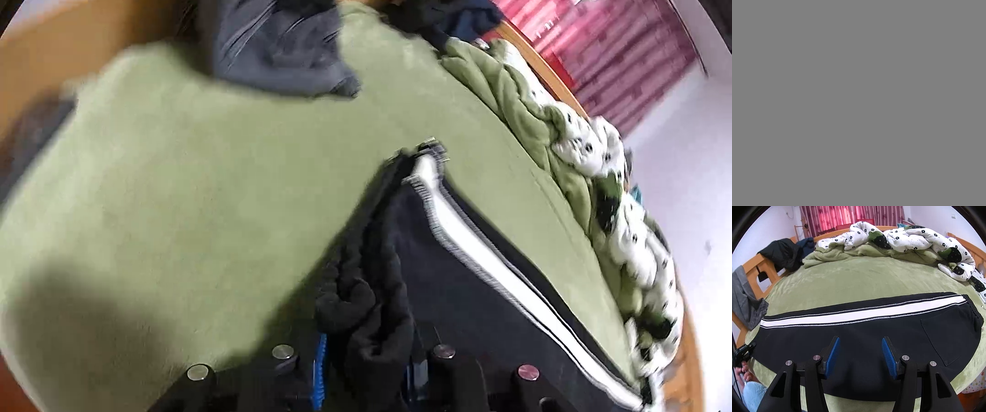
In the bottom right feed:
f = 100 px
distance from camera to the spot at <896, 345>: 0.20 metres.
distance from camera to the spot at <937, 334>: 0.19 metres.
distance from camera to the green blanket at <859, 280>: 0.41 metres.
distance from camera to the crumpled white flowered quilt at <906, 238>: 0.42 metres.
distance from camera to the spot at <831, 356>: 0.08 metres.
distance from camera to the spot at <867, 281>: 0.40 metres.
